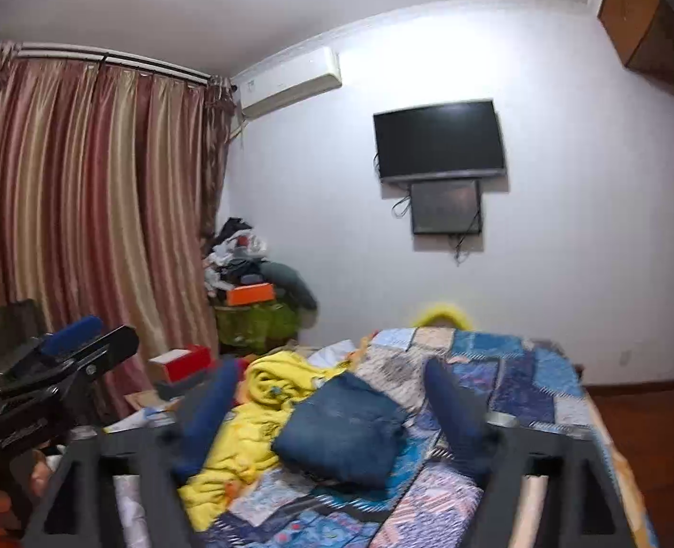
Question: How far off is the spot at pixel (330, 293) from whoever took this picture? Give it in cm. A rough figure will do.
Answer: 198

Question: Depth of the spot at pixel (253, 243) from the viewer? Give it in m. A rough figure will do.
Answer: 1.92

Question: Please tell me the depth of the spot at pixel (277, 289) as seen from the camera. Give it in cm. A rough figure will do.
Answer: 183

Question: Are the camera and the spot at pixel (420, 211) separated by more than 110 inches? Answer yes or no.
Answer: No.

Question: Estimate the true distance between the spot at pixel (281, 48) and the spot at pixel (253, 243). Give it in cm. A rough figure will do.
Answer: 162

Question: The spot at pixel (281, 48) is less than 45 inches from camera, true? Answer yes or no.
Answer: No.

